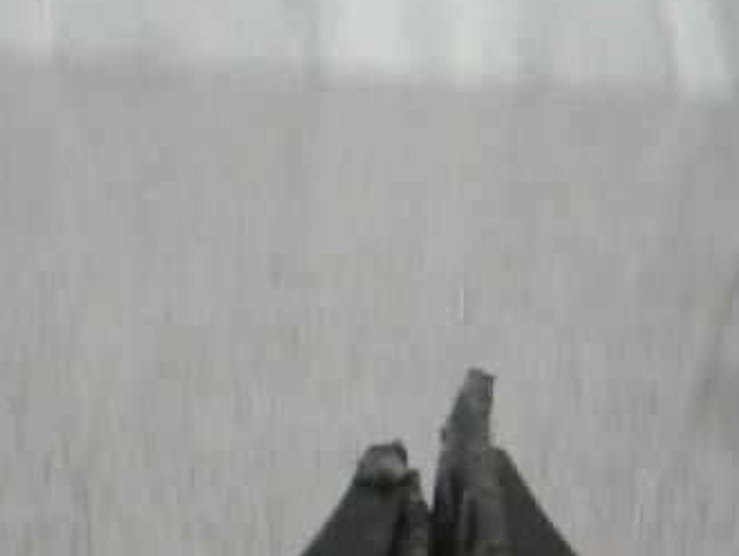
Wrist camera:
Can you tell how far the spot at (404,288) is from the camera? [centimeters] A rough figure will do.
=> Approximately 43 cm.
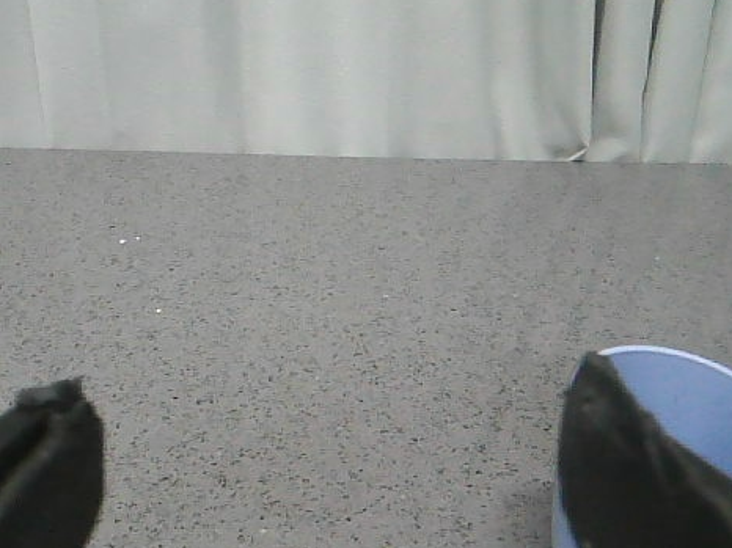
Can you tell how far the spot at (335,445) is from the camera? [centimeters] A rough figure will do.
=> Approximately 41 cm.
